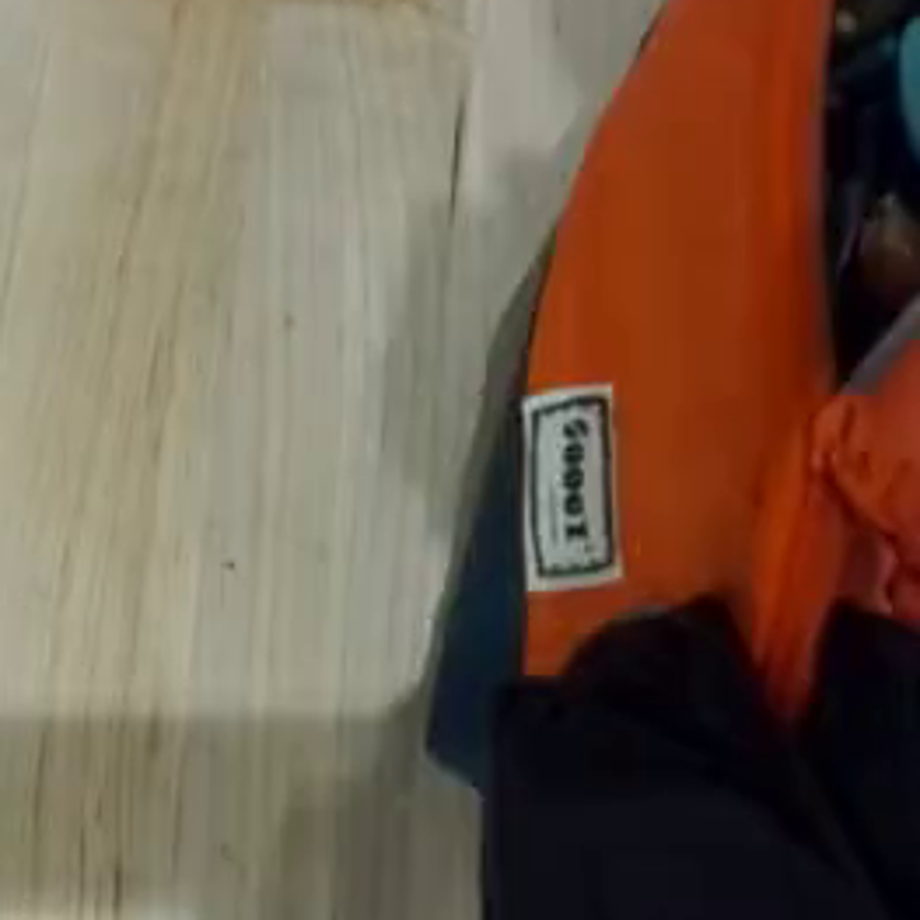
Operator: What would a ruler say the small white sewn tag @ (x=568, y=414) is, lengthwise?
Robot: approximately 33 mm
